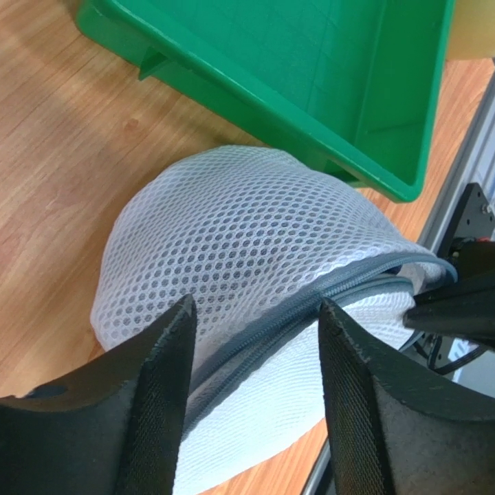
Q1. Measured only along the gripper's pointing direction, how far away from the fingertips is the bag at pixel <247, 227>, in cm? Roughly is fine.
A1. Roughly 4 cm ahead of the tips.

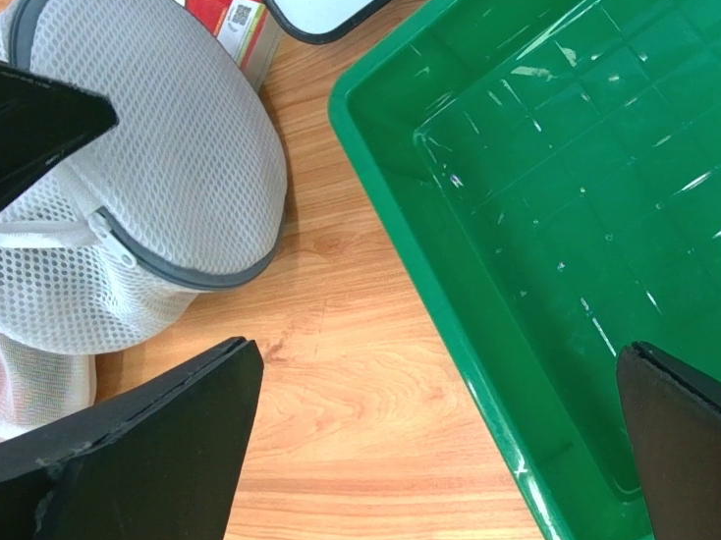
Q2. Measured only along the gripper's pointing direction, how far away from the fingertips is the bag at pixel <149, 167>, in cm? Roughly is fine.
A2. Roughly 14 cm ahead of the tips.

